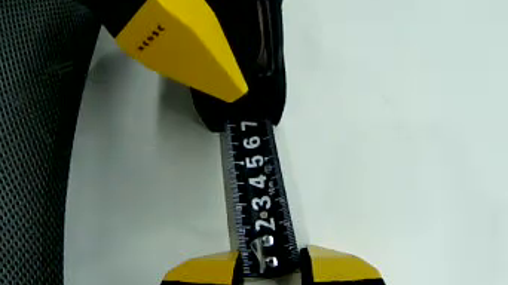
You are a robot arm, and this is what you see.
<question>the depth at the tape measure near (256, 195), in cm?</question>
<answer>Its depth is about 12.7 centimetres.</answer>
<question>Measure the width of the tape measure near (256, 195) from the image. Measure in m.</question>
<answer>The tape measure near (256, 195): about 0.024 metres.</answer>
